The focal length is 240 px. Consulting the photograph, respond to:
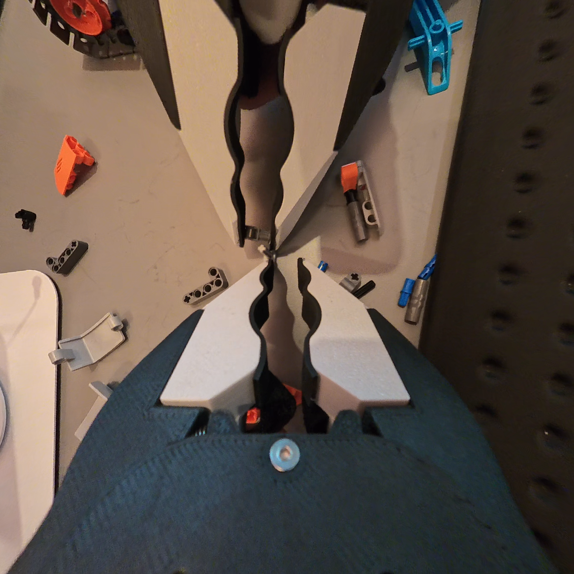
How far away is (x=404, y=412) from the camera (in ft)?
0.198

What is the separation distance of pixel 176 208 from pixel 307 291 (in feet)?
0.419

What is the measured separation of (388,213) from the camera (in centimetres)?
14.6

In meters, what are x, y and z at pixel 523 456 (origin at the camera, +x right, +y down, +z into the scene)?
(0.100, 0.071, 0.102)

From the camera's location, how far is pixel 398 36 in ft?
0.263

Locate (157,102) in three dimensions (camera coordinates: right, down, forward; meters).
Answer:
(-0.100, -0.142, 0.185)

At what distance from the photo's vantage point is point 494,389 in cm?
10.7

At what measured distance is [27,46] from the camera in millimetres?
218

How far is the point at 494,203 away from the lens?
0.115m

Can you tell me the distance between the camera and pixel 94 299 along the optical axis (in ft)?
0.600

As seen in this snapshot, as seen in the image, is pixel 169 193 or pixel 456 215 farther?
pixel 169 193

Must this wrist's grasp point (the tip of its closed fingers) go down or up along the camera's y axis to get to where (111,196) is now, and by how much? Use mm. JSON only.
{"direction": "up", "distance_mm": 55}

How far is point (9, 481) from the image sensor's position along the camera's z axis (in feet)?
0.593

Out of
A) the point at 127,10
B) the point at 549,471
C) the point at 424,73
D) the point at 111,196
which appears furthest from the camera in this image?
the point at 111,196

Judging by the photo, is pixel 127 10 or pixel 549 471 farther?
pixel 549 471

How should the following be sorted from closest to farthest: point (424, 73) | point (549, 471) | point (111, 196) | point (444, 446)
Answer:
point (444, 446) < point (549, 471) < point (424, 73) < point (111, 196)

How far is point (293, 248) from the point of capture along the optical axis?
156 mm

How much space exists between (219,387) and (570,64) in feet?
0.668

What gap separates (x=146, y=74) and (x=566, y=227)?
285 mm

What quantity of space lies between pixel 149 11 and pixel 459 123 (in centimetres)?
15.5

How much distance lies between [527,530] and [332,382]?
0.042m

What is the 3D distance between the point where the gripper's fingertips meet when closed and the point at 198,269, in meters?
0.064

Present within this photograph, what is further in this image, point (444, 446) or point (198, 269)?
point (198, 269)

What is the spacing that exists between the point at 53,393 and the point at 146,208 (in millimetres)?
154

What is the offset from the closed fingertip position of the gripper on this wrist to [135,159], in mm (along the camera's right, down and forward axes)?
(-117, -82, 34)

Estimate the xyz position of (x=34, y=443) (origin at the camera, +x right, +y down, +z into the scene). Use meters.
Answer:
(-0.188, 0.117, 0.179)

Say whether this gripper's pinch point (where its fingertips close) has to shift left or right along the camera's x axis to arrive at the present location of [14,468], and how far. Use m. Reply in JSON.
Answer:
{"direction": "left", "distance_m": 0.204}
